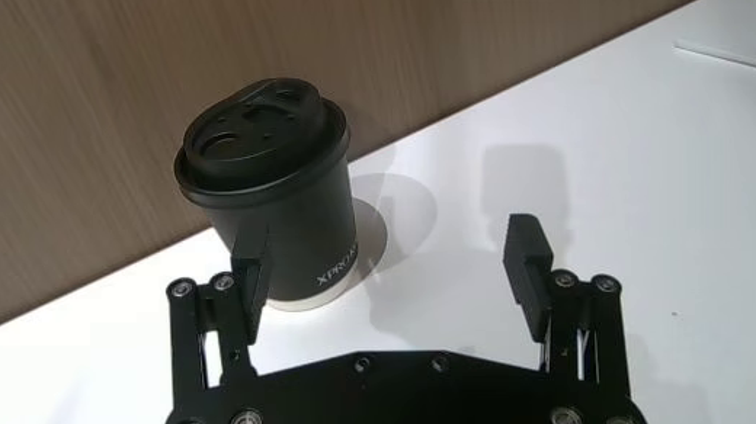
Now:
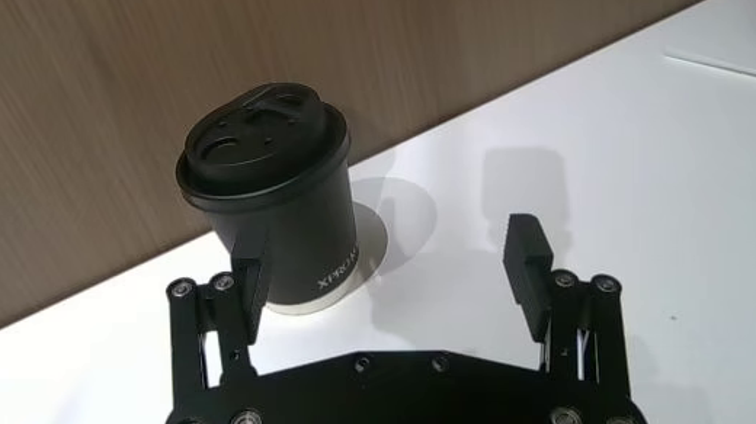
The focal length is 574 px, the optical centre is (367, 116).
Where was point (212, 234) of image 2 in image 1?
[212, 230]
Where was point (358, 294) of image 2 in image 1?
[356, 291]
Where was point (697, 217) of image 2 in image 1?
[698, 213]
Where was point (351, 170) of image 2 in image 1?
[350, 166]
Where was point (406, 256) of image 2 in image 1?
[405, 254]
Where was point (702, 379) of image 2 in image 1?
[703, 377]
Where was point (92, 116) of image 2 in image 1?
[90, 112]
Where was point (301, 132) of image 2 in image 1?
[300, 128]
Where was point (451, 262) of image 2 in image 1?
[451, 258]
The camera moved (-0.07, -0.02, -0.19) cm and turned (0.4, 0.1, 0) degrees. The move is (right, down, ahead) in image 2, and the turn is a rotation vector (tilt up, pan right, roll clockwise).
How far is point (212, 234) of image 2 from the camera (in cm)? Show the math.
In image 1: (212, 230)
Lens distortion: small
Without the rotation = (212, 230) rotated by (-0.4, -0.1, 0) degrees = (211, 234)
Shift in x = 211 − 212 = -1 px, too small to triangulate
Estimated depth ≈ 39.5 cm
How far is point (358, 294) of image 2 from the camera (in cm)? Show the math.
In image 1: (356, 291)
Lens distortion: small
Without the rotation = (356, 291) rotated by (-0.4, -0.1, 0) degrees = (355, 295)
Shift in x = 355 − 358 = -3 px, too small to triangulate
Estimated depth ≈ 32.2 cm
